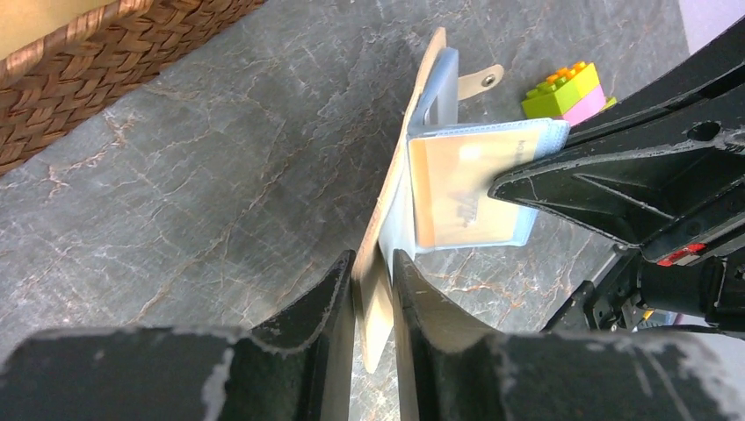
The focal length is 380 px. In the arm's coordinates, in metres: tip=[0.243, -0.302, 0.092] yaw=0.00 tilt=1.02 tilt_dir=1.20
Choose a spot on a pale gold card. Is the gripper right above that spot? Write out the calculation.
Pale gold card: at (461, 218)
Going straight down, the gripper lands at: (303, 249)
Offset right in the picture ≈ 0.063 m
Offset up in the picture ≈ 0.017 m
Picture right, in the arm's axes = (cos(yaw), sin(yaw)) = (cos(0.00), sin(0.00)) = (1.000, 0.000)
Picture up, in the arm's axes = (-sin(yaw), cos(yaw)) = (0.000, 1.000)
Move = offset right * picture right + offset up * picture up = 0.063 * (1.000, 0.000) + 0.017 * (0.000, 1.000) = (0.063, 0.017) m
New position = tip + move = (0.243, -0.302) + (0.063, 0.017) = (0.306, -0.285) m
Distance to move = sqrt(0.063^2 + 0.017^2) = 0.065 m
Lined up (within 0.02 m)? 0.065 >= 0.02, so no
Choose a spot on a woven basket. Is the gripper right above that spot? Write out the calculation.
Woven basket: at (75, 69)
Going straight down, the gripper lands at: (303, 249)
Offset right in the picture ≈ -0.097 m
Offset up in the picture ≈ 0.064 m
Picture right, in the arm's axes = (cos(yaw), sin(yaw)) = (cos(0.00), sin(0.00)) = (1.000, 0.000)
Picture up, in the arm's axes = (-sin(yaw), cos(yaw)) = (0.000, 1.000)
Move = offset right * picture right + offset up * picture up = -0.097 * (1.000, 0.000) + 0.064 * (0.000, 1.000) = (-0.097, 0.064) m
New position = tip + move = (0.243, -0.302) + (-0.097, 0.064) = (0.146, -0.238) m
Distance to move = sqrt((-0.097)^2 + 0.064^2) = 0.116 m
Lined up (within 0.02 m)? 0.116 >= 0.02, so no
